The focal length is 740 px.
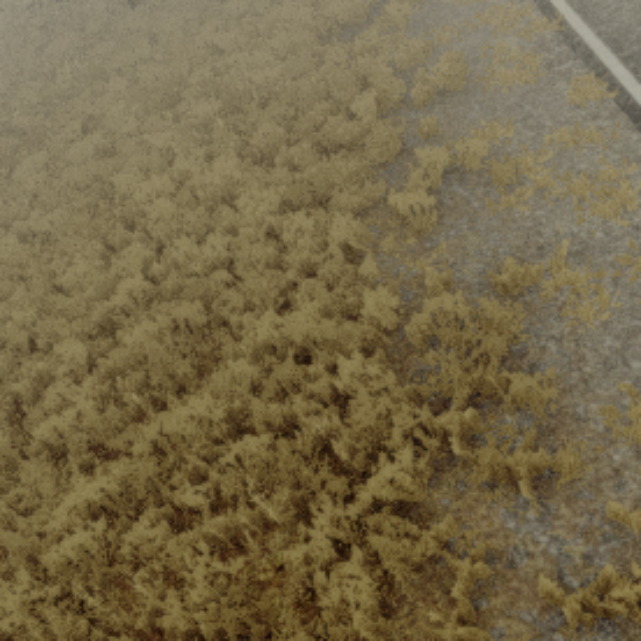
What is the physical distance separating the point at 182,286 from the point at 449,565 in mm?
5520

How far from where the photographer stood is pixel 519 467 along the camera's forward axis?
20.7 ft

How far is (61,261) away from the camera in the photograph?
36.7 feet

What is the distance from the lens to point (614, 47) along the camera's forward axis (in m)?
10.9

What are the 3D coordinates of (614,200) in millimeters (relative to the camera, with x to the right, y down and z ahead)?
(3248, -1371, 8730)

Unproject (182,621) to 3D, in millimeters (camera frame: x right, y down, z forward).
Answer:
(-1194, 2515, 6257)

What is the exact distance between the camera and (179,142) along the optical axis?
12.8 m

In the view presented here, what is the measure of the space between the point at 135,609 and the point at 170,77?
11583 mm

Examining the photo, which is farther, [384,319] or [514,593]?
[384,319]

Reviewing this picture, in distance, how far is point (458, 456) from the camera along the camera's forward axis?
276 inches

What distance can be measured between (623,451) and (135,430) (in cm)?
485

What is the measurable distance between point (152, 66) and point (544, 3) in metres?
8.04

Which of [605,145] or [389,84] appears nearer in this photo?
[605,145]

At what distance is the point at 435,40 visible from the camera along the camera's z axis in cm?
1323

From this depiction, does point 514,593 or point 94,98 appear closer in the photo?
point 514,593

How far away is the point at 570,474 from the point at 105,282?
6.60 meters

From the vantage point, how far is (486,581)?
20.1 ft

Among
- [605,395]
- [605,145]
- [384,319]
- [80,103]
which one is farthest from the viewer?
[80,103]

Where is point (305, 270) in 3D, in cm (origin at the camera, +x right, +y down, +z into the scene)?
(-25, -67, 975)

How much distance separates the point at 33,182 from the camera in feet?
44.0

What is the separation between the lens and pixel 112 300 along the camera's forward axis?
9786 mm

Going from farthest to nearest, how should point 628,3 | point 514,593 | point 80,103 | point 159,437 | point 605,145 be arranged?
1. point 80,103
2. point 628,3
3. point 605,145
4. point 159,437
5. point 514,593

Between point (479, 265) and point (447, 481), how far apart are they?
286 centimetres
